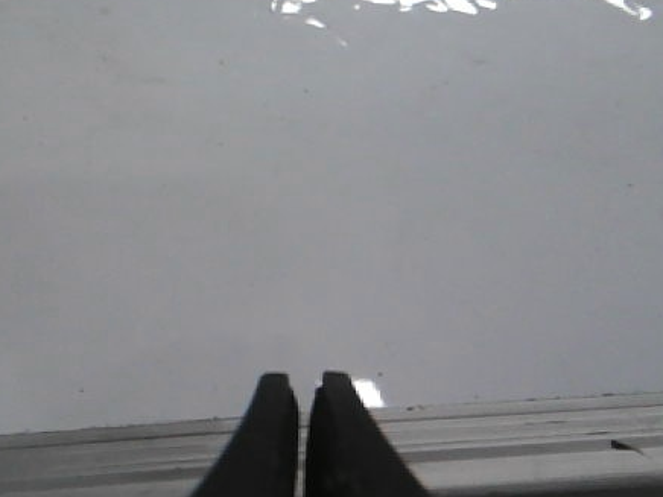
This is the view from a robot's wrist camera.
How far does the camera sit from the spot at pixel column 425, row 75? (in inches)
approximately 7.2 in
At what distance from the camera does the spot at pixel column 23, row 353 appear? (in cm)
approximately 16.6 cm
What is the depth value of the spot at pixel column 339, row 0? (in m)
approximately 0.183 m
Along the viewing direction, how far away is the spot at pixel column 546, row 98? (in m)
approximately 0.184 m
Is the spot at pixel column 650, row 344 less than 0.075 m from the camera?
no
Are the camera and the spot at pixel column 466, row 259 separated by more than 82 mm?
yes
